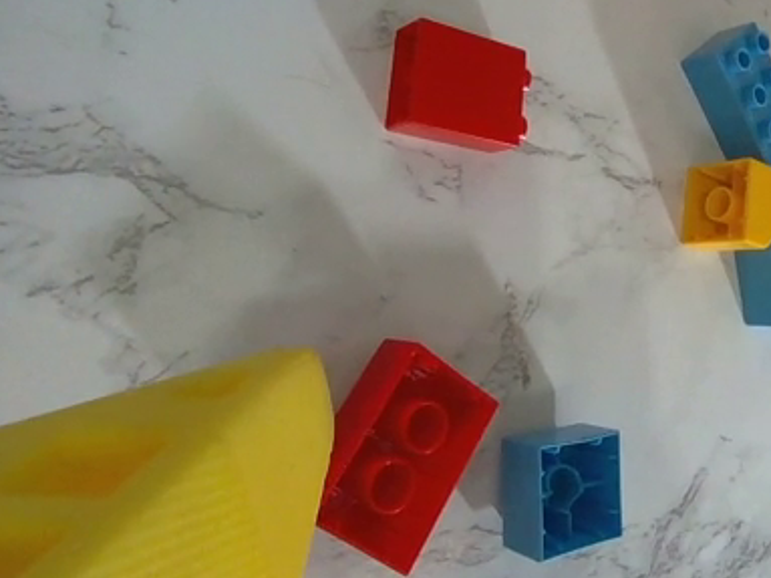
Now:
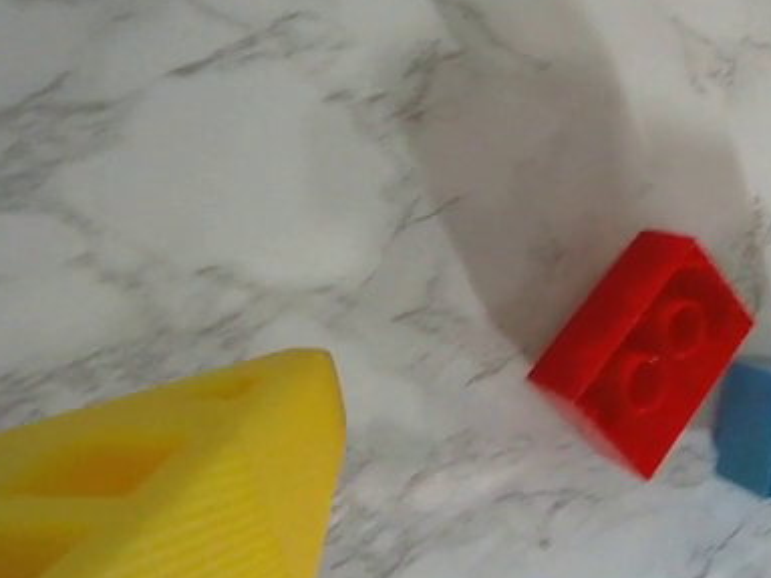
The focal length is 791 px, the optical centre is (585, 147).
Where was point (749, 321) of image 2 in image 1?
[495, 402]
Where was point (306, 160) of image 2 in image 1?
[15, 354]
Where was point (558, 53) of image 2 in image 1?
[271, 199]
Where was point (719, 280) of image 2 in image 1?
[454, 375]
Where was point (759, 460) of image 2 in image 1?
[532, 526]
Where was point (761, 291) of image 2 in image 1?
[528, 364]
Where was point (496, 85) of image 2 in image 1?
[209, 242]
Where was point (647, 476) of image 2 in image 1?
[404, 572]
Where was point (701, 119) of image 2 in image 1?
[434, 225]
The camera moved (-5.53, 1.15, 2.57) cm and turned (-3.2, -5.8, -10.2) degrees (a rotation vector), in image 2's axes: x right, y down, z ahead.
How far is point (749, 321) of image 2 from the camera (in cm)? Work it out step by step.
Same point in image 1: (495, 402)
Lens distortion: small
Corrected for the turn = (495, 402) rotated by (3.2, 5.8, 10.2) degrees = (537, 340)
Parallax in x = 537 - 749 = -212 px
Pixels from centre = 537 - 585 = -48 px
Depth = (focal length * move right - pixels from centre * move ahead) / parallax = (791 * (-5.53) - (-48) * 2.57) / (-212) = (-4374.23 - (-123.36)) / (-212) = -4250.87 / (-212) = 20.1 cm
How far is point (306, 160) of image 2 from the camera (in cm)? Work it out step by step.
Same point in image 1: (15, 354)
Lens distortion: too large to triangulate
Estimated depth ~ 15.6 cm
